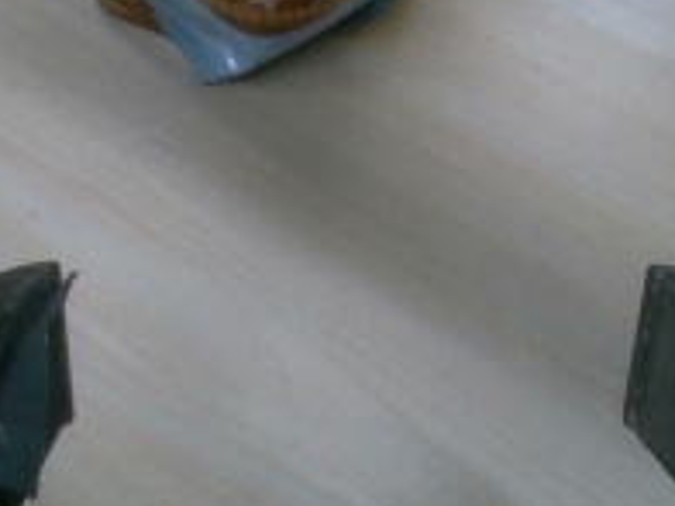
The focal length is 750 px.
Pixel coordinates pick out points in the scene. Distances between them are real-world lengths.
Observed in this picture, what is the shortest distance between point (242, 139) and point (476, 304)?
0.064 meters

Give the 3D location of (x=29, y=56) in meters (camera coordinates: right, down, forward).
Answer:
(-0.076, -0.049, 0.179)

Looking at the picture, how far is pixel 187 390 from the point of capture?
13.9cm

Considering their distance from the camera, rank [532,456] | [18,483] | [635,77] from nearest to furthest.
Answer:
[18,483] → [532,456] → [635,77]

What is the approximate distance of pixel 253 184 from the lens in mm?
165

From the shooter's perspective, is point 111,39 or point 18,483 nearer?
point 18,483

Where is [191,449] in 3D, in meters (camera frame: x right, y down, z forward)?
(-0.027, 0.035, 0.133)

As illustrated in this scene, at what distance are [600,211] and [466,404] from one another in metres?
0.058

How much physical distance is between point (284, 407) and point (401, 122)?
0.076m

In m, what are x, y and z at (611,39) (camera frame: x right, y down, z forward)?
(0.071, -0.056, 0.201)

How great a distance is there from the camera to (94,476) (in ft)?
0.422

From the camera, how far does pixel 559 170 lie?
0.577 ft

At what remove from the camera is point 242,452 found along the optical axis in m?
0.134

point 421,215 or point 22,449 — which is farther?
point 421,215

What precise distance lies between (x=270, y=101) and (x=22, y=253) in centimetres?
6.7

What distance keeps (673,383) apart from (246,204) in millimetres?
96

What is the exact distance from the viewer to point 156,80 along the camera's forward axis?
178 millimetres

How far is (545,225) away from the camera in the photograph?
16.7 centimetres

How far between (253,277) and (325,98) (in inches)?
2.06

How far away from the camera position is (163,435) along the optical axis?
13.4 cm

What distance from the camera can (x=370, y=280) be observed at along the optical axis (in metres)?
0.155

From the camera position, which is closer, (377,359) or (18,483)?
(18,483)

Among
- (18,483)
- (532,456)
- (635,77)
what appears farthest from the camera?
(635,77)
